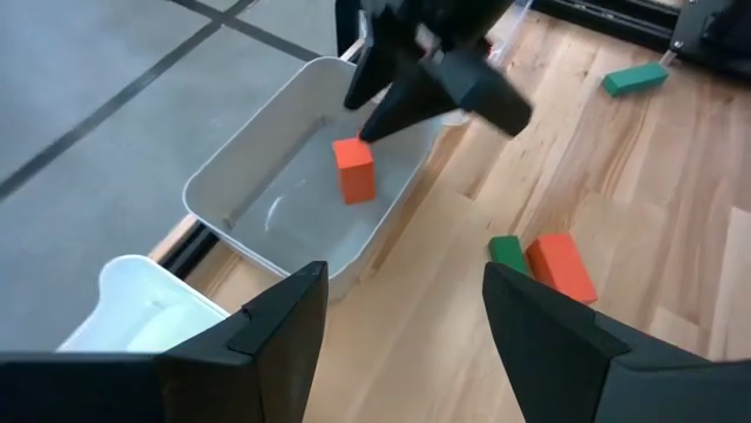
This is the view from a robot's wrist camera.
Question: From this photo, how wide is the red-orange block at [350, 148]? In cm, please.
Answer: 2.9 cm.

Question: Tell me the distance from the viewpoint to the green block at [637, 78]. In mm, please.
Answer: 441 mm.

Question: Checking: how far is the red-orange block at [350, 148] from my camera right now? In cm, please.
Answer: 32.3 cm.

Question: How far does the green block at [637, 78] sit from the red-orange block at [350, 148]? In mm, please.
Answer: 364 mm.

